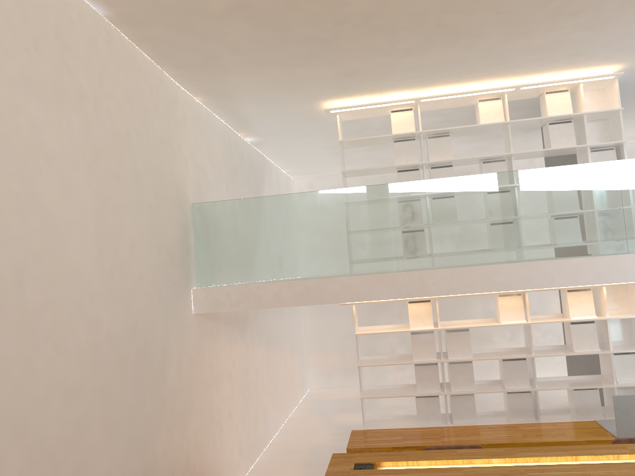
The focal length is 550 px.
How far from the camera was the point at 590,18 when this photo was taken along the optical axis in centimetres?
430

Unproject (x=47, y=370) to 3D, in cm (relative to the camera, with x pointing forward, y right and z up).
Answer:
(281, -138, -68)

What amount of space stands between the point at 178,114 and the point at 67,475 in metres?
3.10

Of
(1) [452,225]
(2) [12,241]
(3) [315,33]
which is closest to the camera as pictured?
(2) [12,241]

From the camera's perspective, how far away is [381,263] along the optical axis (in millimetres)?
4713

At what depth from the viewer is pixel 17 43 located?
2809 millimetres

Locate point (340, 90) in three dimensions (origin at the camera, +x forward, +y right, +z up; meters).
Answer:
(5.47, 0.22, 1.47)

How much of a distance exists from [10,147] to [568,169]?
13.2 ft

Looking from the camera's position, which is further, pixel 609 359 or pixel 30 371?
pixel 609 359

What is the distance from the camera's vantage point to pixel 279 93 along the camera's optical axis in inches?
213

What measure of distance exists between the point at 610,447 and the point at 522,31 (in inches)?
128

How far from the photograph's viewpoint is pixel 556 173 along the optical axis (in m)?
4.54

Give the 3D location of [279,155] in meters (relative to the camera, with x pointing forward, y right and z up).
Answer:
(8.18, -0.56, 1.23)

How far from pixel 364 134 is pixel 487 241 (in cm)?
320

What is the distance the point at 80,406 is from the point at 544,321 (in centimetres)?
432

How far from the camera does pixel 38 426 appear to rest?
2709 mm

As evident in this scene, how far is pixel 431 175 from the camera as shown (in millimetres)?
5844

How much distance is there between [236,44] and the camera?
4309 mm

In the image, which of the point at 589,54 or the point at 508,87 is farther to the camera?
the point at 508,87

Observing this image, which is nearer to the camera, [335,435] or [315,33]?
[315,33]

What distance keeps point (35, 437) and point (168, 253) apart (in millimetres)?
1943

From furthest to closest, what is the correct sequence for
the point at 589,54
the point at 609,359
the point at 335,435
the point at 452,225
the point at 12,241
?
the point at 335,435
the point at 609,359
the point at 589,54
the point at 452,225
the point at 12,241

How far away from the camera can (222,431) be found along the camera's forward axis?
17.4 feet
